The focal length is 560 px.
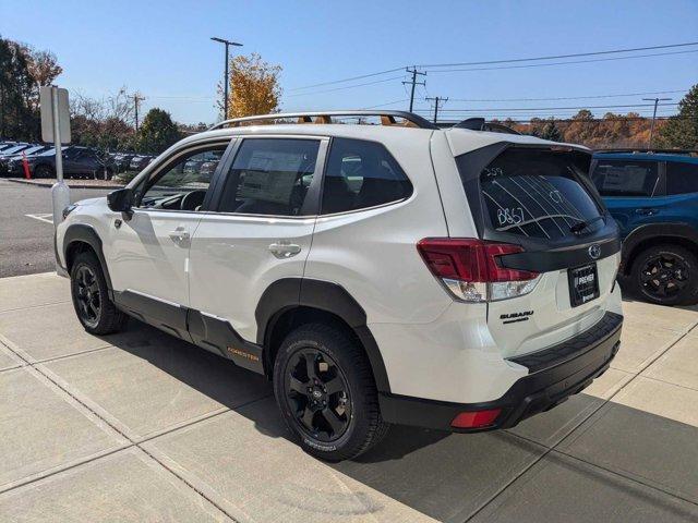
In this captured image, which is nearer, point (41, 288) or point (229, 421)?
point (229, 421)

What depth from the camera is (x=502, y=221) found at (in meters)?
2.56

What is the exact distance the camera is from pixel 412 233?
100 inches

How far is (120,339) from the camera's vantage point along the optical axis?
4.89 m

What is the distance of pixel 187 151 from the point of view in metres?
3.98

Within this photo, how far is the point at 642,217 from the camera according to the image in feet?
22.5

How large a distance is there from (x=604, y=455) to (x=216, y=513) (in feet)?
7.23

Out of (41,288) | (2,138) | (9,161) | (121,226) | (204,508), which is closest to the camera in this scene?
(204,508)

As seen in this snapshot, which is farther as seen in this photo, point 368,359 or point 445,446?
point 445,446

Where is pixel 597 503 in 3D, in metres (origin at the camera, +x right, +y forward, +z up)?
(1.24, 2.80, -1.21)

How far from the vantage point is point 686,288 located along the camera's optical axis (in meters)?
6.77

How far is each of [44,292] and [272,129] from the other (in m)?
4.31

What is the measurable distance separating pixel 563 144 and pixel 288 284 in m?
1.70

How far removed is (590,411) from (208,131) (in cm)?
326

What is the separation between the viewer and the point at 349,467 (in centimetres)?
306

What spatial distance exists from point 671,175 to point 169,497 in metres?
6.63

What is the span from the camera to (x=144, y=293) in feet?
13.5

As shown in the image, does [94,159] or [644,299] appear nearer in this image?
[644,299]

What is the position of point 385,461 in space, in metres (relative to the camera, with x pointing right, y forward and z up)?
(0.20, 3.13, -1.11)

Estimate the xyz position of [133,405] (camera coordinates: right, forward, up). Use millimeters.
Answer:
(-1404, 3672, -942)

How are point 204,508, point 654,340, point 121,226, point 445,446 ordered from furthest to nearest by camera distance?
1. point 654,340
2. point 121,226
3. point 445,446
4. point 204,508

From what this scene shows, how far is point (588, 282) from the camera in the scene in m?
2.95

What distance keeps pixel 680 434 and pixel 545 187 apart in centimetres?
193
